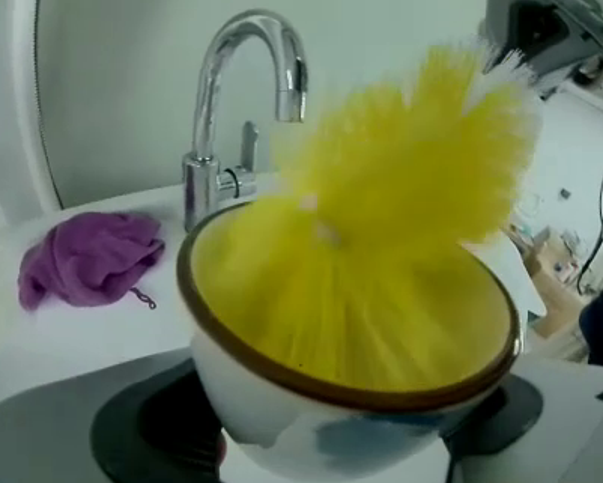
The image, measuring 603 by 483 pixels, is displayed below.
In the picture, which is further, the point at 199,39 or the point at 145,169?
the point at 145,169

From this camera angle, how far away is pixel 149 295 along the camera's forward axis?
9.24 inches

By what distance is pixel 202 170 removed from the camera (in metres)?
0.241

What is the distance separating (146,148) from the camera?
0.336 meters

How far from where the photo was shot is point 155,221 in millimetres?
243

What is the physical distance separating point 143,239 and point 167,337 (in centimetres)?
11.6

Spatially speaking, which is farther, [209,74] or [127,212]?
[127,212]

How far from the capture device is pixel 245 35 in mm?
137

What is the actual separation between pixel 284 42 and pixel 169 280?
0.262 metres

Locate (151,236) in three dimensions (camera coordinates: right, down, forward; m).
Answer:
(-0.167, -0.004, 0.231)

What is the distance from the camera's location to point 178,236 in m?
0.278

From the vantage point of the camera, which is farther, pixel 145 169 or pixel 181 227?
pixel 145 169

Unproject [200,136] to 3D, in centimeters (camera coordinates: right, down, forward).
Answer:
(-10.9, -11.1, 22.1)

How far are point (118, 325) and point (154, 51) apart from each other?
386mm

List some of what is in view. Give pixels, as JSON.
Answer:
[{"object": "white cup", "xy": [289, 411]}, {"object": "brush", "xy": [415, 155]}]

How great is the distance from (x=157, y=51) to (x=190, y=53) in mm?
53

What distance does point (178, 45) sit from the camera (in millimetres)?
262

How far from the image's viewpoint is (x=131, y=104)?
0.942ft
